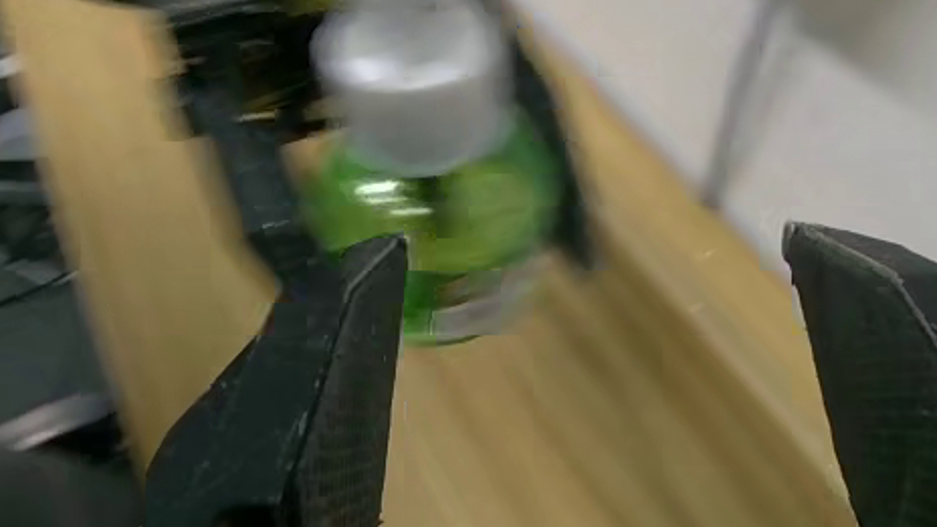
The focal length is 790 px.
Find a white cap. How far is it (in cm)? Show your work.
Pixel: (414, 63)
Edges: (319, 71), (474, 1)
Size in the image = √((474 - 319)² + (71 - 1)²) = 170 px
Actual size ≈ 2.8 cm
Depth = focal length × actual size / size in the image = 790 × 2.8 / 170 = 13.0 cm
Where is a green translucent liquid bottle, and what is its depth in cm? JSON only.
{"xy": [437, 162], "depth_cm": 13.5}
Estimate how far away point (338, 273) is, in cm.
8.5
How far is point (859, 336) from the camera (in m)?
0.084
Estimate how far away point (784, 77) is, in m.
0.352
